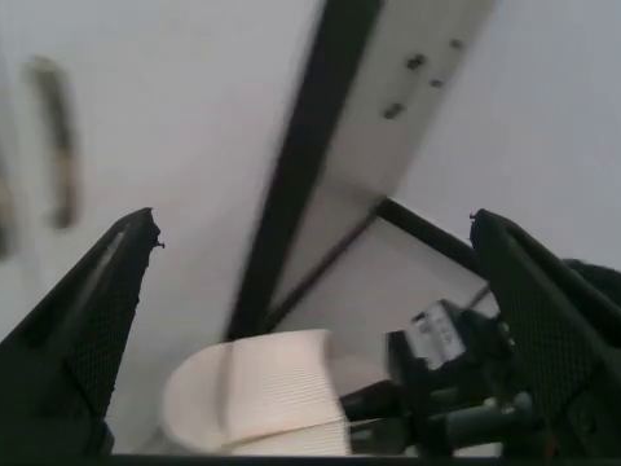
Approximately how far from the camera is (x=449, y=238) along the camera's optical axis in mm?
1269

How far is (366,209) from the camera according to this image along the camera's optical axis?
110.4 cm

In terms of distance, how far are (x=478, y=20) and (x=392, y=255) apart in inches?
24.58

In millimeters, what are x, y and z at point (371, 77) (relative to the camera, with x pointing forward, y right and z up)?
(571, 81, 209)

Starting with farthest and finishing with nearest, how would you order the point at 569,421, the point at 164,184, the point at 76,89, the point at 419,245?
the point at 419,245
the point at 164,184
the point at 76,89
the point at 569,421

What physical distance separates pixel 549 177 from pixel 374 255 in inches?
18.70

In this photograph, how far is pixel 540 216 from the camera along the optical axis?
113.0cm

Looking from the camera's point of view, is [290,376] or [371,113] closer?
[290,376]

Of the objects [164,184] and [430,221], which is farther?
[430,221]

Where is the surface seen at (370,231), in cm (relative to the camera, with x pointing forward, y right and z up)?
(128.1, 17.7, 0.7)

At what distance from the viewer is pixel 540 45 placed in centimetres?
95.0

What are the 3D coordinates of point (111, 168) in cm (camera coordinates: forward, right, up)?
(23.5, -11.5, 3.7)

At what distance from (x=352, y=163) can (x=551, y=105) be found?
580 mm

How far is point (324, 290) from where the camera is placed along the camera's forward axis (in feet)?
3.46

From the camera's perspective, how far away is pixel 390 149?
91.6cm

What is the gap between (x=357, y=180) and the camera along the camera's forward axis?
83.3 centimetres

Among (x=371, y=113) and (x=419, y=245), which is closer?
(x=371, y=113)

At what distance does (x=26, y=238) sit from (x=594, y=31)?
1.09 meters

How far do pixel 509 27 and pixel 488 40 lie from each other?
0.151 ft

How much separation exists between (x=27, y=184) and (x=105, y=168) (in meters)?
0.05

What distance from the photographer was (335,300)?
104.6cm

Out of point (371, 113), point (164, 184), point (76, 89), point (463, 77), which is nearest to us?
point (76, 89)

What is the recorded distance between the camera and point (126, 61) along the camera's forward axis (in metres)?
0.22
